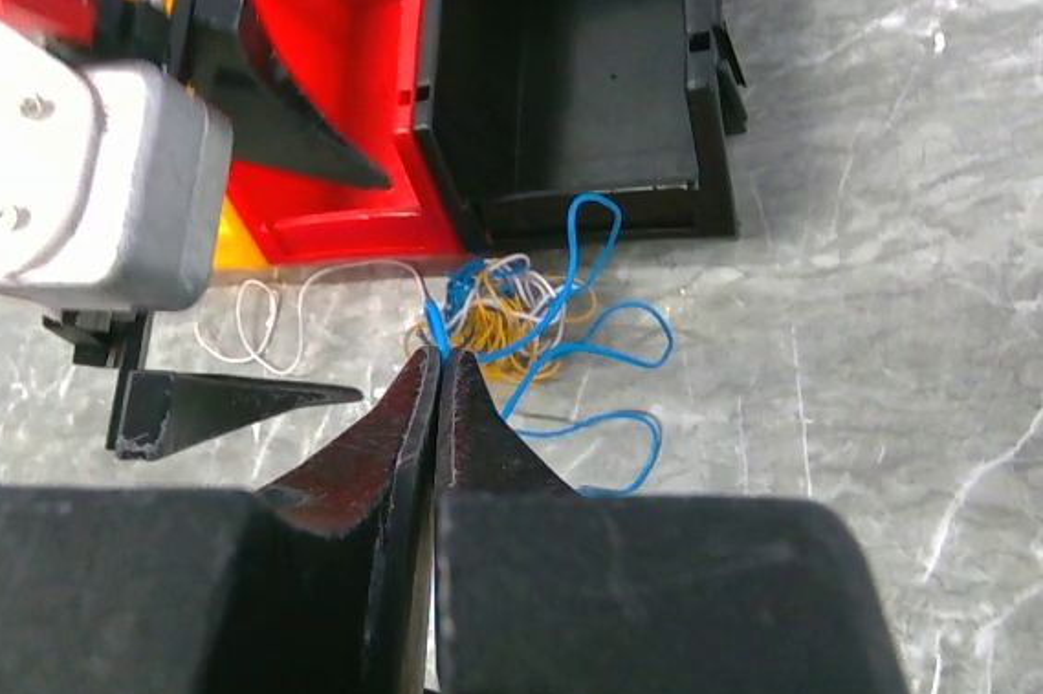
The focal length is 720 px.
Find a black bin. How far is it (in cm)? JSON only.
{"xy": [580, 72], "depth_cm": 35.2}
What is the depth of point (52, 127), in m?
0.118
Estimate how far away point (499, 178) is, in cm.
34.4
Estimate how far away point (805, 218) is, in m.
0.290
